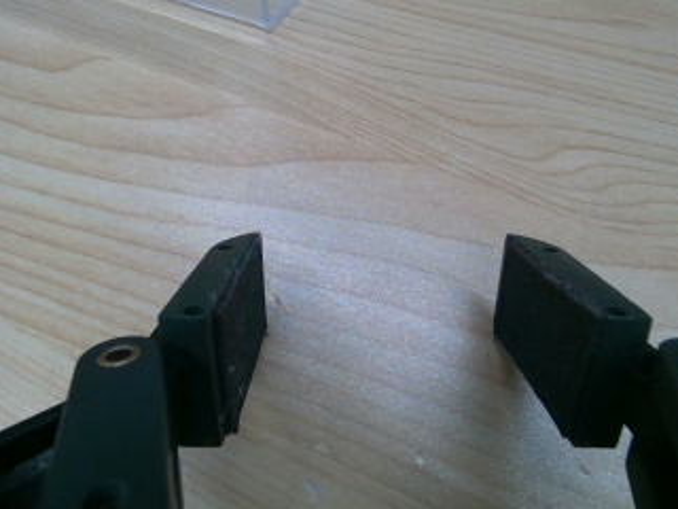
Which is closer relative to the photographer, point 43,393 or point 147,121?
point 43,393

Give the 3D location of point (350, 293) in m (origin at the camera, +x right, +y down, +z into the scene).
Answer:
(0.003, 0.010, 0.117)

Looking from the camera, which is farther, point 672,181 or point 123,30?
point 123,30

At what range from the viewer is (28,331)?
0.112m

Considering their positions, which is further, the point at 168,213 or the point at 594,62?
the point at 594,62

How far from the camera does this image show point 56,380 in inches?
4.18

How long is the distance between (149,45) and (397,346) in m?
0.135

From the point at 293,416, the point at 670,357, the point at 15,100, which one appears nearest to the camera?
the point at 670,357

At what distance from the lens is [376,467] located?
97mm

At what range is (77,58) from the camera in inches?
6.23

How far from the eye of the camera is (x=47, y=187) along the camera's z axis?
0.133 metres

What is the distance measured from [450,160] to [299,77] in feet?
0.190

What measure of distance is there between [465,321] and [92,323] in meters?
0.092

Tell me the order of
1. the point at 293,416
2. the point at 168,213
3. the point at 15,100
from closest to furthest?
1. the point at 293,416
2. the point at 168,213
3. the point at 15,100

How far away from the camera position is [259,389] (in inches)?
4.14

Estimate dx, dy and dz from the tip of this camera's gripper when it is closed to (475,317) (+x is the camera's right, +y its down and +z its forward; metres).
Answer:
(0.024, 0.009, 0.002)

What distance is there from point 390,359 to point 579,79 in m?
0.118

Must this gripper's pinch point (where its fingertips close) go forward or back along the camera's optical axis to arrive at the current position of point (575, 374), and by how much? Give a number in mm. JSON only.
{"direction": "back", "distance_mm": 42}

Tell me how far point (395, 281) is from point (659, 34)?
143 mm

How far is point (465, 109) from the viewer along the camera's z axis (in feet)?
0.483

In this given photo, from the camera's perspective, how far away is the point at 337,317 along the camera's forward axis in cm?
11.4

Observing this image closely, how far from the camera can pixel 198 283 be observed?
0.248 feet

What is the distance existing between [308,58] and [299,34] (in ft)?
0.042

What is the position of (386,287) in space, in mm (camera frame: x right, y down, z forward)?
(12, 8, 118)

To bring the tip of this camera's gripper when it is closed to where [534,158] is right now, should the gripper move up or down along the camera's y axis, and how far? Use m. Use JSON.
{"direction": "up", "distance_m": 0.036}

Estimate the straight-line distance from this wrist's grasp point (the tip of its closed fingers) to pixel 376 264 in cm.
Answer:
0.9

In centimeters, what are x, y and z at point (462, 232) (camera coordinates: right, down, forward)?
(3.4, -0.6, 12.6)
